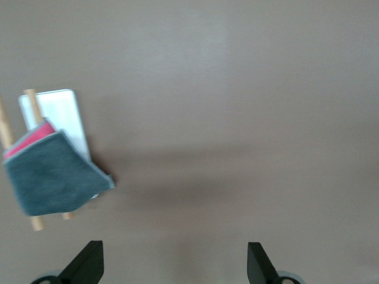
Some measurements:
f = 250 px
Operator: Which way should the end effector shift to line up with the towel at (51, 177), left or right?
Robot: left
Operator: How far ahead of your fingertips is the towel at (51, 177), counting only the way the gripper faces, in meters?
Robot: 0.262
